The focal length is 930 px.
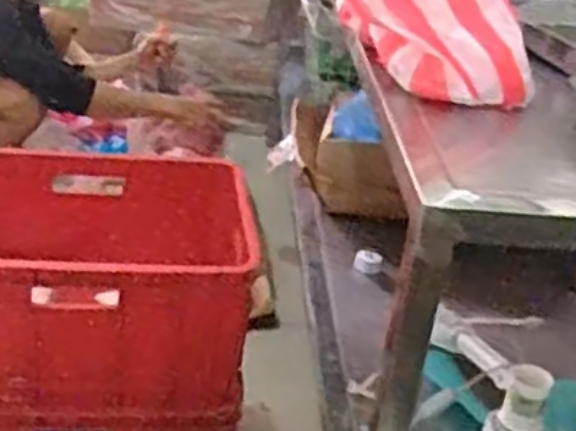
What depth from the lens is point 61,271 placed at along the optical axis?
1375 millimetres

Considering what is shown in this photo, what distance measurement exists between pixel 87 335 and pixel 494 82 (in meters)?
0.70

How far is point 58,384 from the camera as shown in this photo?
141.1 centimetres

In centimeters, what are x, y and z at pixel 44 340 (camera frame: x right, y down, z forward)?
(-36.7, 18.9, 139.0)

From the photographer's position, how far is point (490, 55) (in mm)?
1148

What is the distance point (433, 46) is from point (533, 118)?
0.30m

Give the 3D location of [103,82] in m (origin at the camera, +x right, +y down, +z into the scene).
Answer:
(-0.566, -0.407, 2.820)

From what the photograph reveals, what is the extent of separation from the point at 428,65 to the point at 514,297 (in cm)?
51.0

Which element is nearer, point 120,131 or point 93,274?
point 93,274

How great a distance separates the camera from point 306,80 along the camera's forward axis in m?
2.67

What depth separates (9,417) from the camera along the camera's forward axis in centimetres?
142.1

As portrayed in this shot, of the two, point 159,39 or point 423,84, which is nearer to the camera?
point 423,84

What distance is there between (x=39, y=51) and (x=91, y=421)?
1.21 meters

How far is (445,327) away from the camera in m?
1.48

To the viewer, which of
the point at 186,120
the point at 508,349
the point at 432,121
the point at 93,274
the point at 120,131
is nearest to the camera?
the point at 432,121

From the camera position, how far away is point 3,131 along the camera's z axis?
2233 millimetres

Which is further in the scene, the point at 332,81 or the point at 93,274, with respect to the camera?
the point at 332,81

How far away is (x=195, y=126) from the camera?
7.961ft

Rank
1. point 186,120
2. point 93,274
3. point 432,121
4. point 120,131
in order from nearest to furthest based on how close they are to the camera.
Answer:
point 432,121 → point 93,274 → point 186,120 → point 120,131

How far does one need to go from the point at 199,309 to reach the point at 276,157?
2.932 feet

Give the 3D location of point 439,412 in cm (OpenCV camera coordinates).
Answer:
(22.6, 29.4, 139.3)

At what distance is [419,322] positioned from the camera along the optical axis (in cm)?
93.9

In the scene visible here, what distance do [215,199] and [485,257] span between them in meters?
0.50
